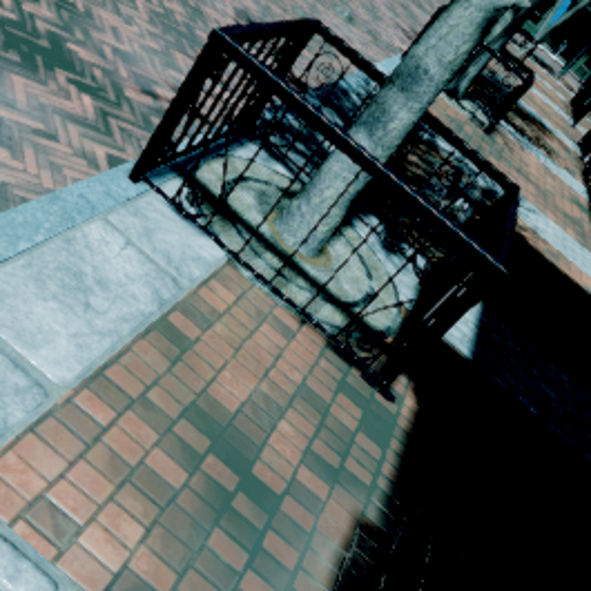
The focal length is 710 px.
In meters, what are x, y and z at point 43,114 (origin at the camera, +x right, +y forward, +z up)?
(-1.66, 4.61, 1.17)

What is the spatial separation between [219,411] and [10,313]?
1.07 metres

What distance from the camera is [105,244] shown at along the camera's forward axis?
12.3ft

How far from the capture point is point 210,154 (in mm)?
5356

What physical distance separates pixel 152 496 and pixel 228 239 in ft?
7.14

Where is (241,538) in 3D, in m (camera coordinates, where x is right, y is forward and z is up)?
(-0.23, 2.86, -1.01)

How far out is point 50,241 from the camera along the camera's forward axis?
3.46 meters

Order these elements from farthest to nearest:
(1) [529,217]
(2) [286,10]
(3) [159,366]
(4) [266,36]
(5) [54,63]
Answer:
(2) [286,10]
(1) [529,217]
(5) [54,63]
(4) [266,36]
(3) [159,366]

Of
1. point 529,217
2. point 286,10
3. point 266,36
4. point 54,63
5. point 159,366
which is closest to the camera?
point 159,366

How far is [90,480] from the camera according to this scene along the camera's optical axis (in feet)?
8.50

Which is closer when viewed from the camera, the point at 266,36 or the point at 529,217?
the point at 266,36

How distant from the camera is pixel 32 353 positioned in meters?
2.85

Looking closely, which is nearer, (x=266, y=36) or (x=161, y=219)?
(x=161, y=219)

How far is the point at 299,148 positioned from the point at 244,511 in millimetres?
4355

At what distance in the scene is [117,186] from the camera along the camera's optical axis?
166 inches

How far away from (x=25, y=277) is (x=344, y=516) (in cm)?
186

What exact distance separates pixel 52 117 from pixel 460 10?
2586 millimetres

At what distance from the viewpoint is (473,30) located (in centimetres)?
442

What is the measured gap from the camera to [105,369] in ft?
10.1

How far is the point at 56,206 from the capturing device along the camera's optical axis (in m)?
3.69

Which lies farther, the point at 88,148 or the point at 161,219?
the point at 88,148

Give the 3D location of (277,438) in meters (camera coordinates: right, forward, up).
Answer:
(-0.10, 3.48, -0.71)

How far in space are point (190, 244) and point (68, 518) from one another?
84.9 inches
